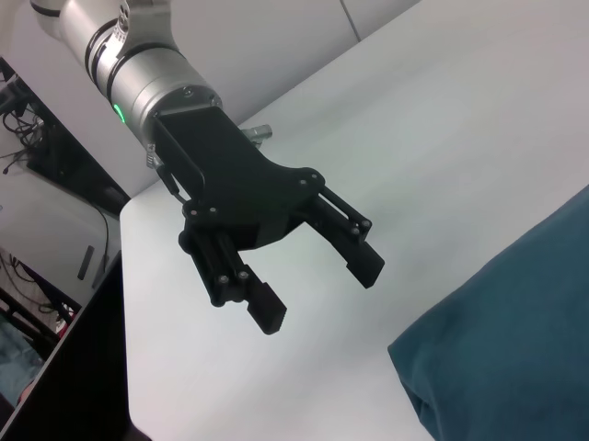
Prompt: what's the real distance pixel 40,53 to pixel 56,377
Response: 380mm

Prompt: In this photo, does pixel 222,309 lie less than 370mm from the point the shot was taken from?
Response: no

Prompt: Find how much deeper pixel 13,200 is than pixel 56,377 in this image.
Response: 904mm

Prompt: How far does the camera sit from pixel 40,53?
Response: 667mm

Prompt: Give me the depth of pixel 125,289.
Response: 616mm

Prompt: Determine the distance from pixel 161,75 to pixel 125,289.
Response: 354mm

